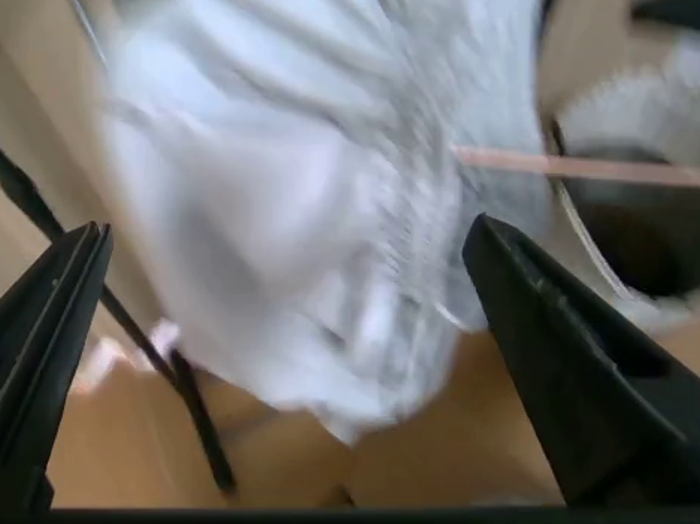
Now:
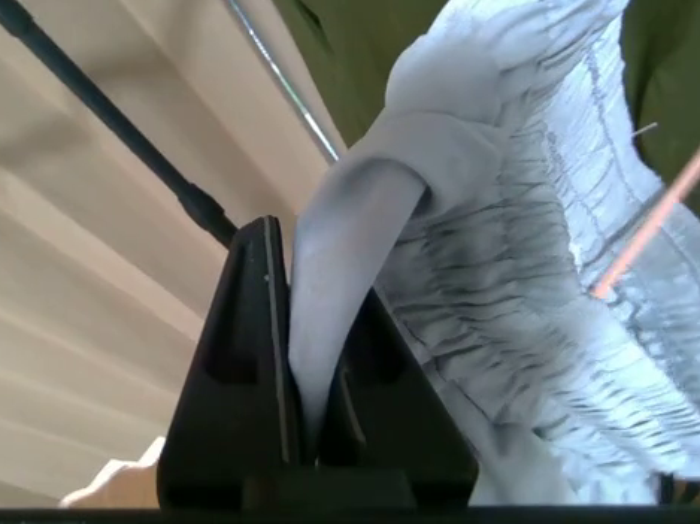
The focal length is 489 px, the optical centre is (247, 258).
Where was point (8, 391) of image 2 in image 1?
out of view
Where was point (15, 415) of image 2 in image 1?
out of view
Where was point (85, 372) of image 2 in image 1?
out of view
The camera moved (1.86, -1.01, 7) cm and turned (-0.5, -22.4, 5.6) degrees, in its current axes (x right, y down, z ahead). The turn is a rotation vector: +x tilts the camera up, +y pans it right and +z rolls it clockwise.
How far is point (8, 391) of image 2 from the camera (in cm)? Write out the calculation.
In image 1: out of view, so can't triangulate
Depth by eye: about 102.9 cm
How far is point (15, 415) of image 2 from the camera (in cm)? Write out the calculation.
In image 1: out of view, so can't triangulate
Depth by eye: about 110.5 cm
